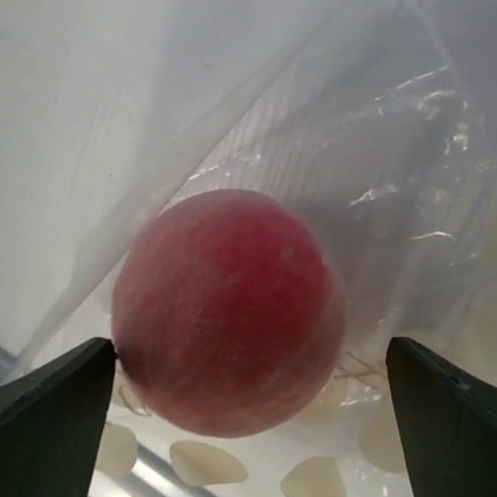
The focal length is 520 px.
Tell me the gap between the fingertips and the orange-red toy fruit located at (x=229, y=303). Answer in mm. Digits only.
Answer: 17
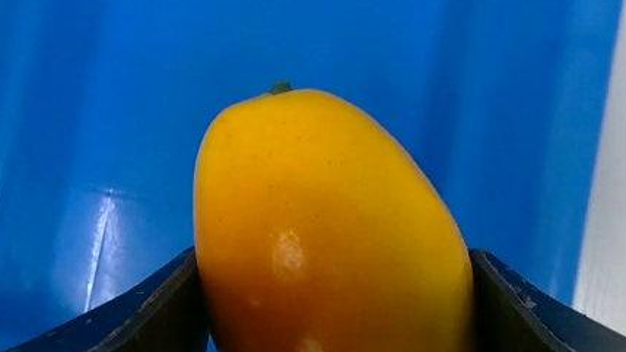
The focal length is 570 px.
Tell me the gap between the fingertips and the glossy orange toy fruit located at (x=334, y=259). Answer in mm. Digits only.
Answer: 41
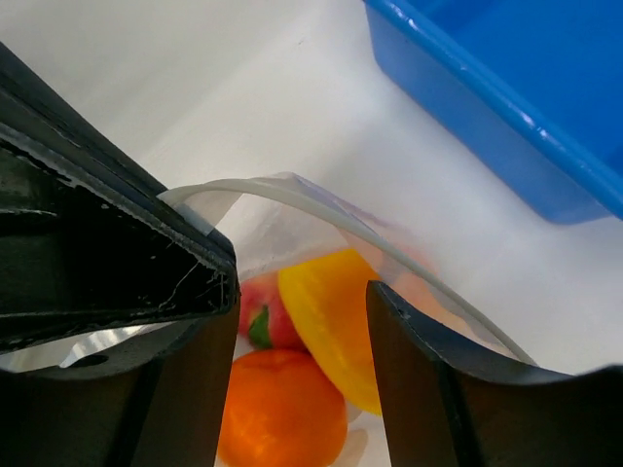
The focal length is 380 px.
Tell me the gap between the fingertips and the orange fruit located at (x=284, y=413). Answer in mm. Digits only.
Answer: 91
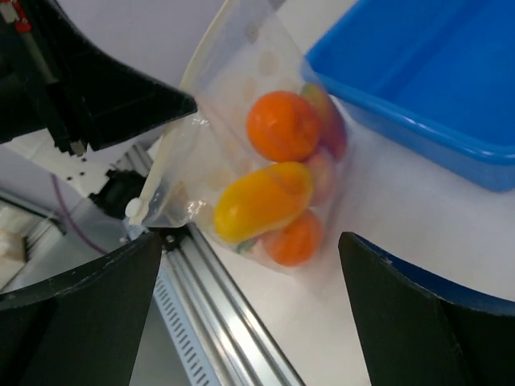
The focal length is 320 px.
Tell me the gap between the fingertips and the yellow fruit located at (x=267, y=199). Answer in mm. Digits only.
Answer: 151
